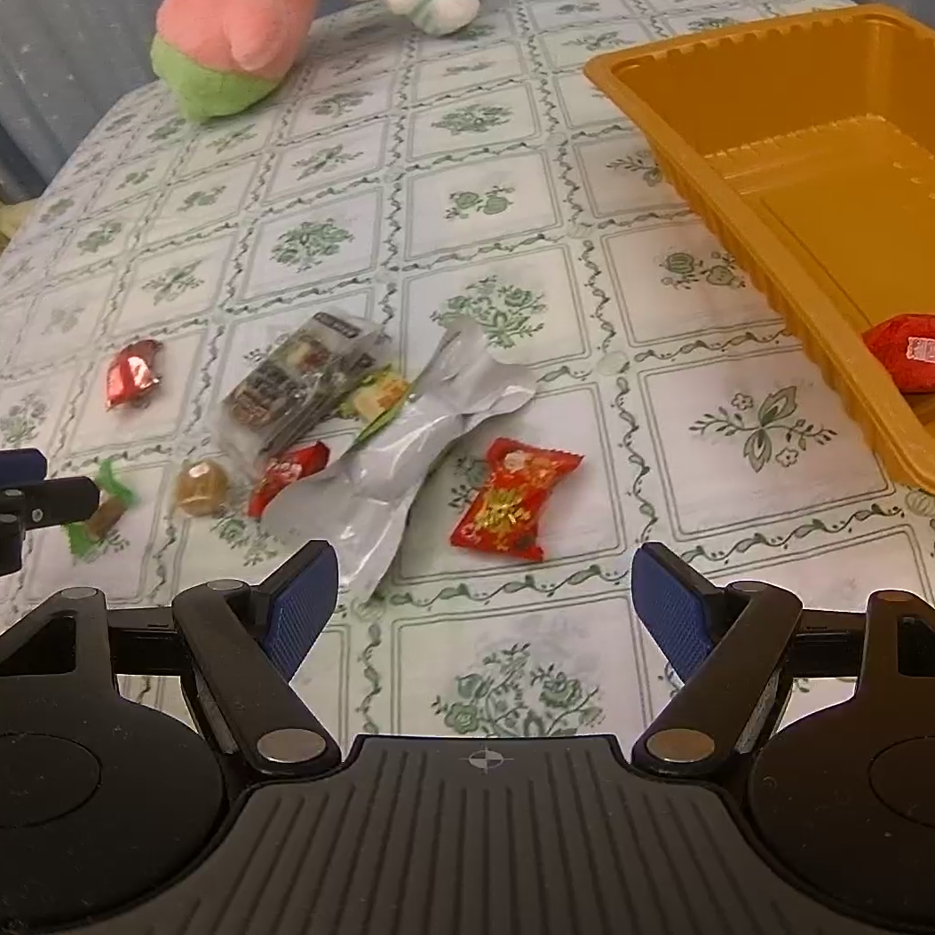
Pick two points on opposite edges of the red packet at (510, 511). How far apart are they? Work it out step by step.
True size ≈ 4.2 cm
Edge pixels: (494, 553), (537, 446)
Size in pixels = √((537 − 494)² + (553 − 446)²) = 115 px
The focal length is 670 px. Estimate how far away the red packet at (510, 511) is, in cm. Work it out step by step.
Distance from the camera = focal length × true size ÷ size in pixels = 670 × 4.2 ÷ 115 = 24.5 cm
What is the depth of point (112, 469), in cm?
28.8
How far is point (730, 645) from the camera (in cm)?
7.6
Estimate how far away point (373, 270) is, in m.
0.34
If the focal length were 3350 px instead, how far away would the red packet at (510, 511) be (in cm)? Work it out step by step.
Distance from the camera = focal length × true size ÷ size in pixels = 3350 × 4.2 ÷ 115 = 122.3 cm
